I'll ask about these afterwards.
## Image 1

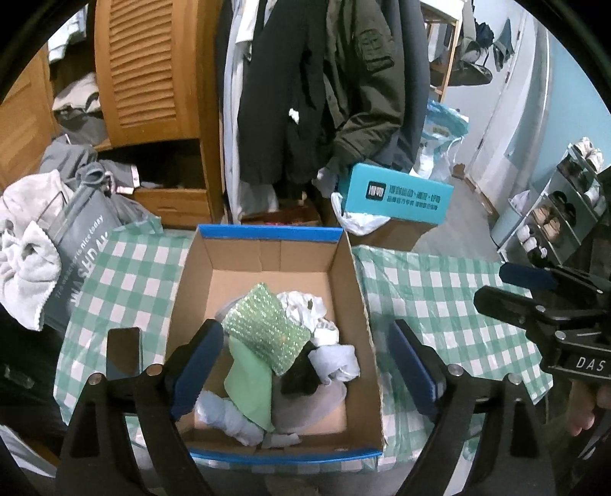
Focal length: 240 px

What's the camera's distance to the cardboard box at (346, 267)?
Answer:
33.2 cm.
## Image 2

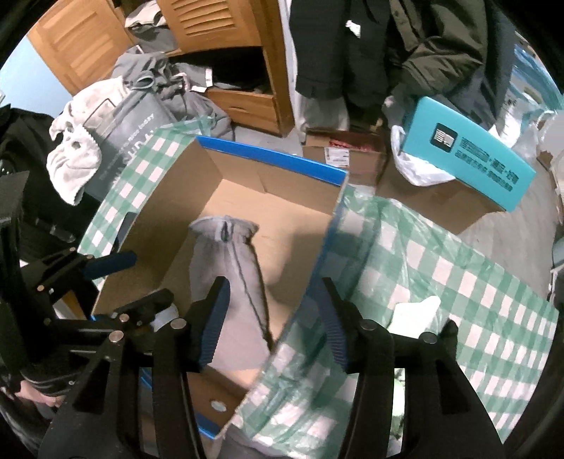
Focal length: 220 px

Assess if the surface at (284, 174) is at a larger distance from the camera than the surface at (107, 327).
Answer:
Yes.
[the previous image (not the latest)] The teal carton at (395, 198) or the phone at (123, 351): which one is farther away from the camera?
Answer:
The teal carton.
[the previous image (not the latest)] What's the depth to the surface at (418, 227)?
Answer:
69.6 cm.
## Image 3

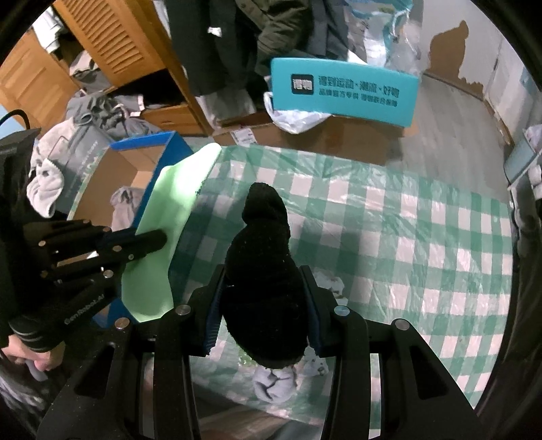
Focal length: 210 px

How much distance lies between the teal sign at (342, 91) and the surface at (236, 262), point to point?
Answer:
45.2 cm.
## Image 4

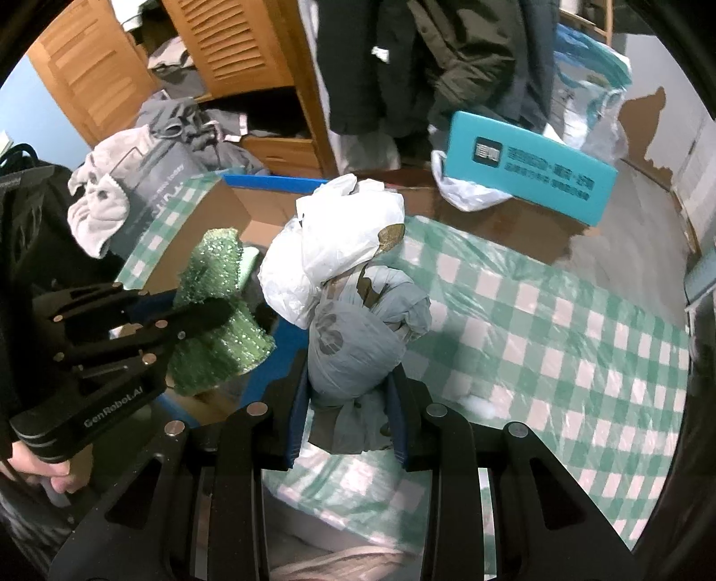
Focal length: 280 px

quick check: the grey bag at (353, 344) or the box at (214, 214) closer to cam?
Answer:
The grey bag.
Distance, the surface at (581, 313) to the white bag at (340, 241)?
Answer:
36.4 cm.
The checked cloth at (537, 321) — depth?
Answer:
29.0 cm.
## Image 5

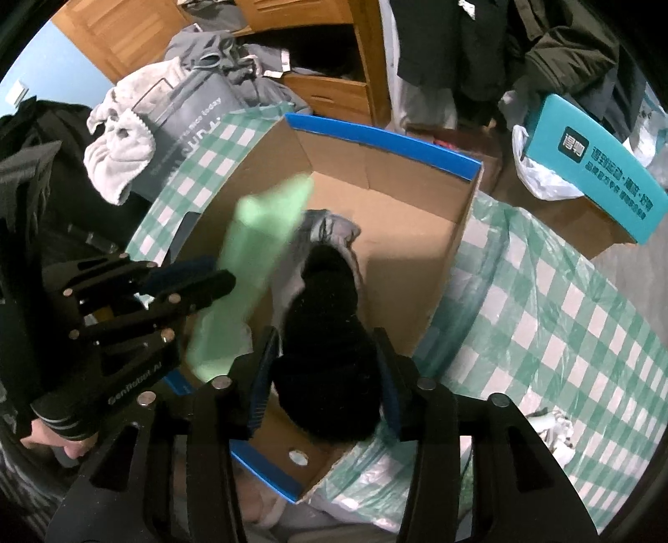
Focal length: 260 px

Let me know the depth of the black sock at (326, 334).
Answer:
9.8 cm.
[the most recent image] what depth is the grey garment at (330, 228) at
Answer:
25.0 cm.
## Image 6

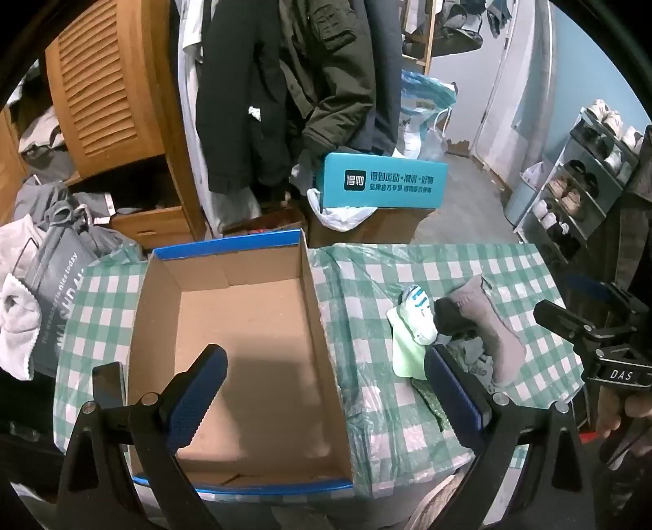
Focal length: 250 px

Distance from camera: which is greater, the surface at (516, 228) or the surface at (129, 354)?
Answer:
The surface at (516, 228).
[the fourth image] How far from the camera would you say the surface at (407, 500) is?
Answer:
22.9 cm.
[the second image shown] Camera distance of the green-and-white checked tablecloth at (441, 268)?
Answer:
24.5 cm.
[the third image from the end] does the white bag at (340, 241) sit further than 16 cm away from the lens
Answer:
No.
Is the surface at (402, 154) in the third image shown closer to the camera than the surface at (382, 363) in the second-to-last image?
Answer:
No.
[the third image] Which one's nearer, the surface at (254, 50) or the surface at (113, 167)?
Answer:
The surface at (113, 167).
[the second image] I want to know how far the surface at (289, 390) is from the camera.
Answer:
22.0 cm.
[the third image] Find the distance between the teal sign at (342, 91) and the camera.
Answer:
37.6 cm.
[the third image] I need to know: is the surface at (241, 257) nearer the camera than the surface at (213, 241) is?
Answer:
Yes.
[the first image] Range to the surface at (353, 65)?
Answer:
44.0 cm.
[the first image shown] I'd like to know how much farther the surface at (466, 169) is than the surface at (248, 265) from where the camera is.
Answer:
117.3 cm.
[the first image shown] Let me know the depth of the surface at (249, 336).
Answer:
27.4 cm.
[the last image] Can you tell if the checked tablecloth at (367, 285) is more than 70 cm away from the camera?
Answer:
No.
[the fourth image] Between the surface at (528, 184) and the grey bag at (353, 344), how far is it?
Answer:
50.2 cm.
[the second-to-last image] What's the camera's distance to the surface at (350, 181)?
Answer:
32.5 cm.
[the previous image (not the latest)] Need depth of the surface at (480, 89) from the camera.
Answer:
32.3 cm.
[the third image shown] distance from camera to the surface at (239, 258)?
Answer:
10.1 cm.
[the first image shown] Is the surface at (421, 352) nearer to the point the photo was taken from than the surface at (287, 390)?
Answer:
Yes.
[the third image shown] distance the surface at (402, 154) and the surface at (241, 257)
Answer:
86.9 cm.
